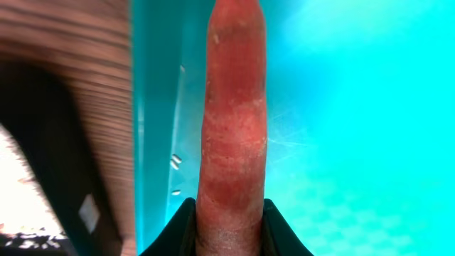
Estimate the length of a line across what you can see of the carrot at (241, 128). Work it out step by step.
Physical span ≈ 2.1 cm
Edges: (203, 126), (266, 130)
Span in the image = sqrt((266 - 203)^2 + (130 - 126)^2) = 63 px
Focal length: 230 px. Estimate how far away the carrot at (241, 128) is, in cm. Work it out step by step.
Distance = focal length * physical span / span in the image = 230 * 2.1 / 63 = 7.7 cm
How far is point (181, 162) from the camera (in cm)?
13.8
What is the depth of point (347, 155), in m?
0.126
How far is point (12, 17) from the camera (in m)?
0.102
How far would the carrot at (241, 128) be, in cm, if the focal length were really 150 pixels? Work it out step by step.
Distance = focal length * physical span / span in the image = 150 * 2.1 / 63 = 5.0 cm
